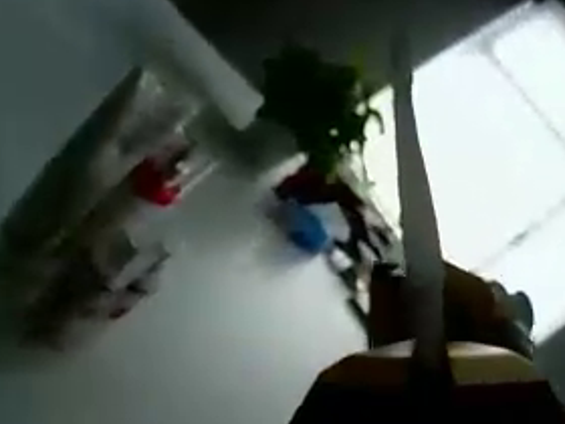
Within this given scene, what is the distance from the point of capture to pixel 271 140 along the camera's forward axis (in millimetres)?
1046

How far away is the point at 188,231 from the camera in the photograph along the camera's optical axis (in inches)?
22.01

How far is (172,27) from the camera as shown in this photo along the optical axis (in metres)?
1.068

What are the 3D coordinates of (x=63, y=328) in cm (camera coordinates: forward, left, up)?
(25.2, 15.1, -7.8)

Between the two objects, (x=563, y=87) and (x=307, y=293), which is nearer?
(x=307, y=293)

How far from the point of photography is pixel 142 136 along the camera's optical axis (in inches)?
9.04

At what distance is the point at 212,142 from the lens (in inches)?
34.58

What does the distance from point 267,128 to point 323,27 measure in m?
1.786

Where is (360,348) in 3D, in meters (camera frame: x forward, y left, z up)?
(0.865, -0.150, -0.289)

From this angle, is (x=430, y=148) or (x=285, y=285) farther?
(x=430, y=148)

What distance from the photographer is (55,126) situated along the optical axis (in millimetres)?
400

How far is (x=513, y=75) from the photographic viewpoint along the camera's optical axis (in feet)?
6.939

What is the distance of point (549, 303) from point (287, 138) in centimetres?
174.6

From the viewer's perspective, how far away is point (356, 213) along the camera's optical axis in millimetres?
1331

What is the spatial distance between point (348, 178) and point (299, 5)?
74.90 inches

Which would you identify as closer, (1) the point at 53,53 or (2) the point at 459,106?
(1) the point at 53,53

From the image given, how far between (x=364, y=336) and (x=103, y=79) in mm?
745
